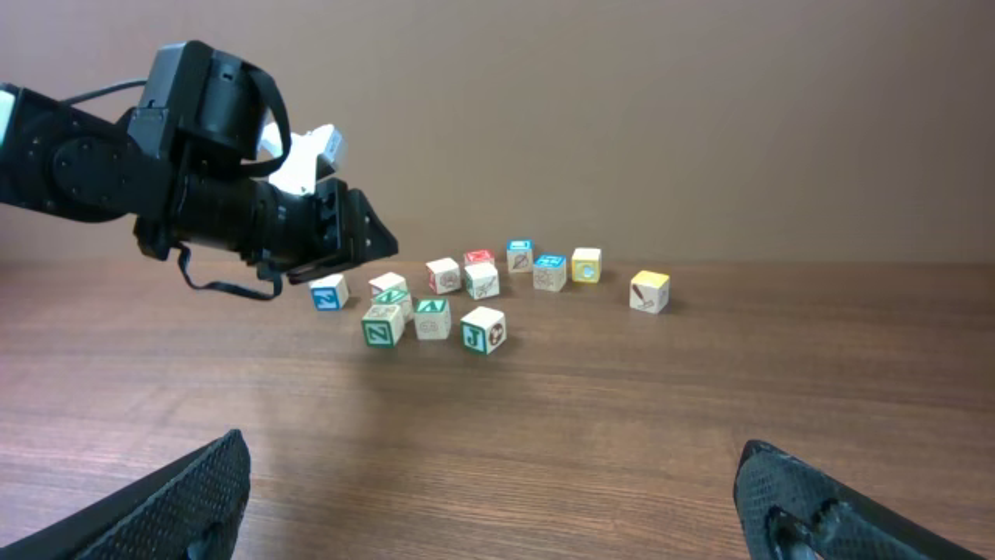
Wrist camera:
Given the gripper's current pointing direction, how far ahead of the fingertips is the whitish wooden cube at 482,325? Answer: Estimated 32.4 centimetres.
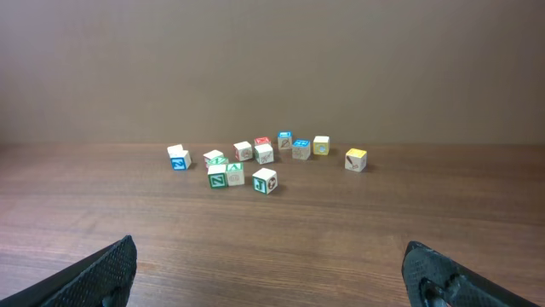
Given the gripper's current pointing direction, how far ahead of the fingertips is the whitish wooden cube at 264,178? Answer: Estimated 32.5 centimetres.
